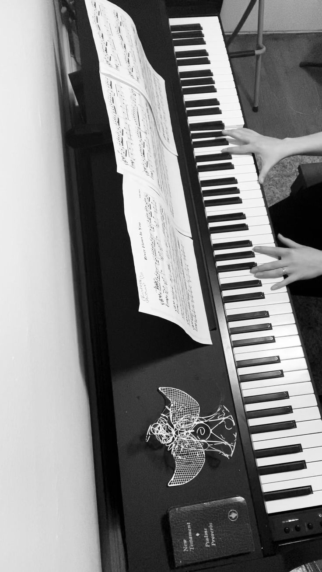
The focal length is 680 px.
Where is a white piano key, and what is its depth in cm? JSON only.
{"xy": [288, 380], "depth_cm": 131.1}
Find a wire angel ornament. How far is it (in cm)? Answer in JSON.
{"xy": [191, 434], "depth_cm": 114.9}
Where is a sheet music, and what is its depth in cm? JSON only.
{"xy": [163, 261], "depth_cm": 110.8}
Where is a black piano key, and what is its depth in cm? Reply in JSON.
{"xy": [288, 493], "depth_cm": 119.3}
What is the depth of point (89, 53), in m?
1.369
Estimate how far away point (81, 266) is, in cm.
121.9
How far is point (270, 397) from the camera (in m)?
1.283
